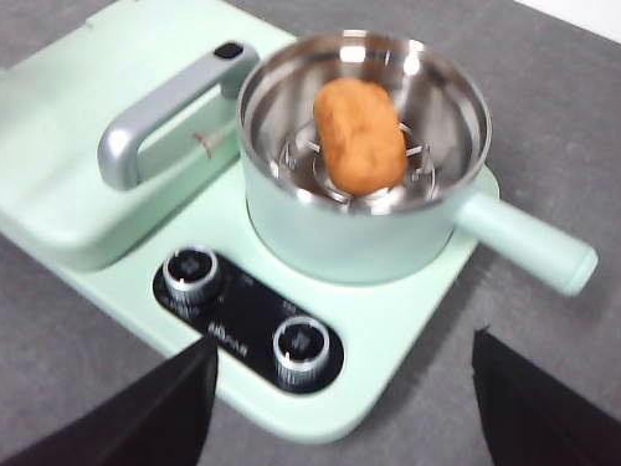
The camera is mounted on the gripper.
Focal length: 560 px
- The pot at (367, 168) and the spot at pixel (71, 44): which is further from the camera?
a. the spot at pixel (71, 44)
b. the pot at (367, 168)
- a. the spot at pixel (71, 44)
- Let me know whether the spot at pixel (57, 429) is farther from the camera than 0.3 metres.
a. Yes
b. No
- a. Yes
